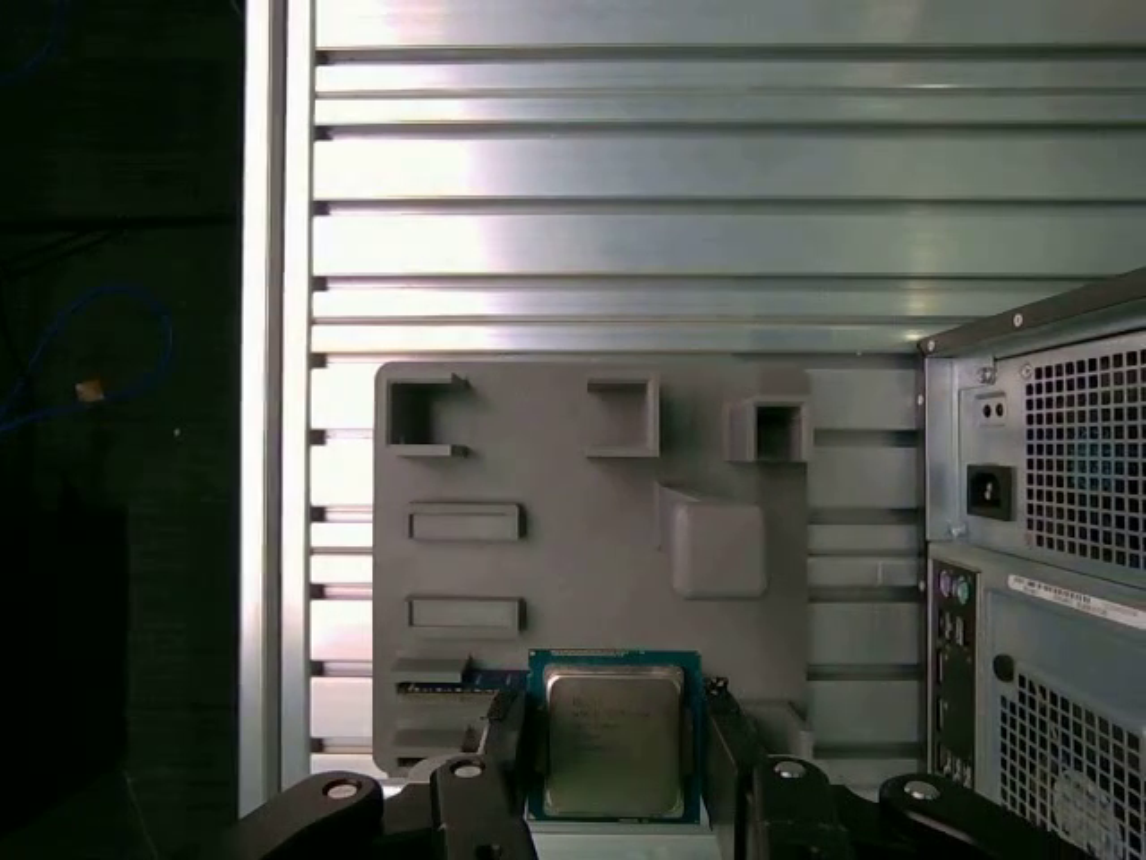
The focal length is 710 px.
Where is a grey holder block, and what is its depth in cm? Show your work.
Pixel: (709, 538)
Edge pixels: (710, 498), (710, 599)
Apparent size = 599 - 498 = 101 px
Real size ≈ 3.1 cm
Distance = focal length · real size / apparent size = 710 · 3.1 / 101 = 21.8 cm
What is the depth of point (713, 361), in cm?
36.3
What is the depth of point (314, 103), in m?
0.37
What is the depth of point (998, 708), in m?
0.29
